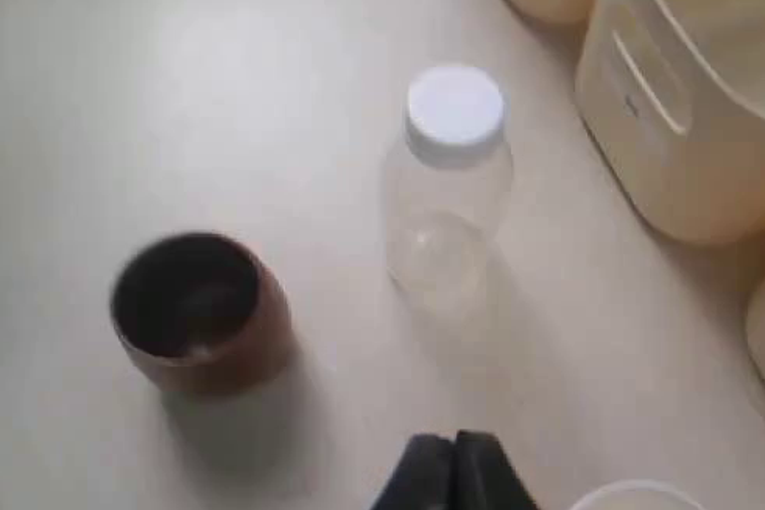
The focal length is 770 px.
If the brown wooden cup at (200, 311) tows the bottle at (449, 177) behind it, which way is the pair heading in the image, right or left?
=> left
Which has less clearance from the photo's bottom edge, the bottle at (449, 177) or the brown wooden cup at (200, 311)?
=> the brown wooden cup
Reading the image from its left edge, does the brown wooden cup at (200, 311) come later than the bottle at (449, 177)?
=> no
